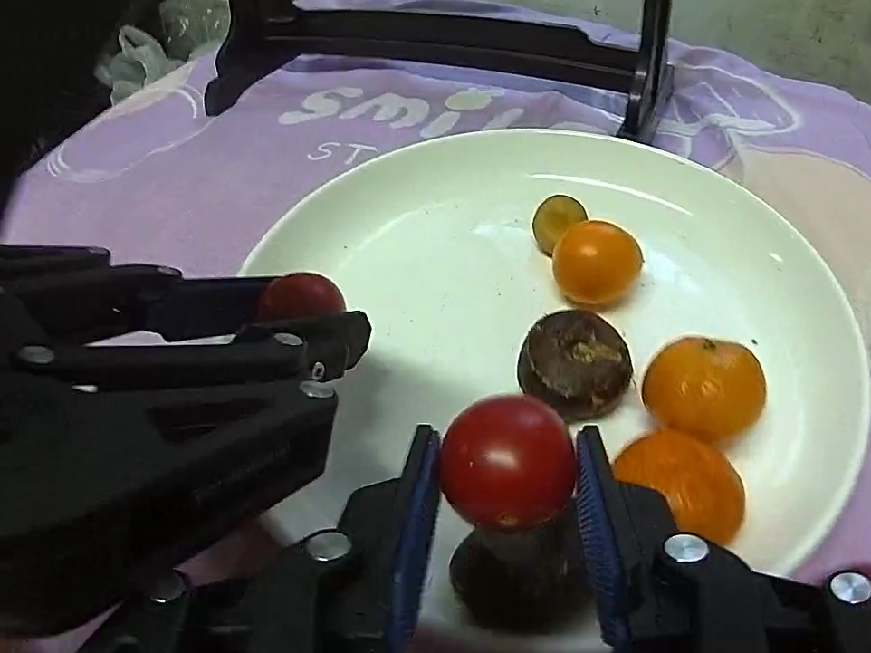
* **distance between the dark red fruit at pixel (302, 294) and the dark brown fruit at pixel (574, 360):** 9.4 centimetres
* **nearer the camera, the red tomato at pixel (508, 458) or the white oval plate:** the red tomato
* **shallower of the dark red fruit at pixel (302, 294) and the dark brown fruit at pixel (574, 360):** the dark red fruit
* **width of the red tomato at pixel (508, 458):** 2.8 centimetres
